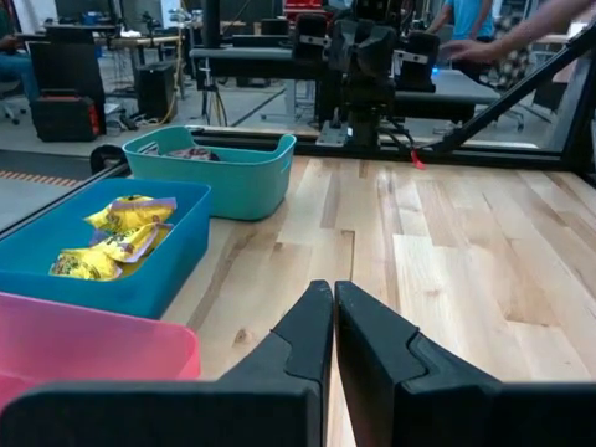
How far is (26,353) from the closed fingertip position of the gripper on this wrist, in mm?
252

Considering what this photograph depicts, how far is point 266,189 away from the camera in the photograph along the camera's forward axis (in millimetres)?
476

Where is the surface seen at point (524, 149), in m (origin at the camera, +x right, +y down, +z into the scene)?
(0.413, -0.134, 0.730)

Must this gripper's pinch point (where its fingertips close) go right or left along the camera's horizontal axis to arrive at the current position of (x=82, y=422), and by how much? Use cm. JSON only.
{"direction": "left", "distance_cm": 2.9}

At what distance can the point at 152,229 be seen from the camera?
356mm

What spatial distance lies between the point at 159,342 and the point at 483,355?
9.17 inches

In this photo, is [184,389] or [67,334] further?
[67,334]

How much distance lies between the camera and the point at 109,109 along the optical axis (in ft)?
14.071

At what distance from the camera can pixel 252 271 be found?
39.9cm

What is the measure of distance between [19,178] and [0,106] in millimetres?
2616

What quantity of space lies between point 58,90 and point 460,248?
4363mm

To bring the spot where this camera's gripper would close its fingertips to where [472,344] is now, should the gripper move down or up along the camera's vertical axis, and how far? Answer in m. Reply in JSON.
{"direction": "down", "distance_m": 0.074}

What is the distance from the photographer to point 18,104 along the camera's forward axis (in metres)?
4.657

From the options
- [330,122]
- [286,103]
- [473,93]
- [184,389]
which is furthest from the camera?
[286,103]

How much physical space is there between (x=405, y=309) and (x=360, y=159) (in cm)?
41.5

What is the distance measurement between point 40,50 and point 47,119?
2.058 ft

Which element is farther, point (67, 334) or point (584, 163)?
point (584, 163)

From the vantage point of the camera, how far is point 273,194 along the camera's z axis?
19.45 inches

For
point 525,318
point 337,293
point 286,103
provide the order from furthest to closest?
point 286,103
point 525,318
point 337,293

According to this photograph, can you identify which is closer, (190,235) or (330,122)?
(190,235)

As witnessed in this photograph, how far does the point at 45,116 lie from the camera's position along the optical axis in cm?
366.0

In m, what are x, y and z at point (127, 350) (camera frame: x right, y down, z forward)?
(-0.102, 0.076, 0.239)

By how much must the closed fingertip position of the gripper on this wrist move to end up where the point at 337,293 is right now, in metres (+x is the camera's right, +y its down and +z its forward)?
(0.000, -0.003, -0.012)

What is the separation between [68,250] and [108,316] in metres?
0.159

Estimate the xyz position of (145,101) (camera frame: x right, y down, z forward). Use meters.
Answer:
(-1.639, -1.318, 4.330)

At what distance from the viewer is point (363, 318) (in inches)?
3.18

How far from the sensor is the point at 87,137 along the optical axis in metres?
3.792
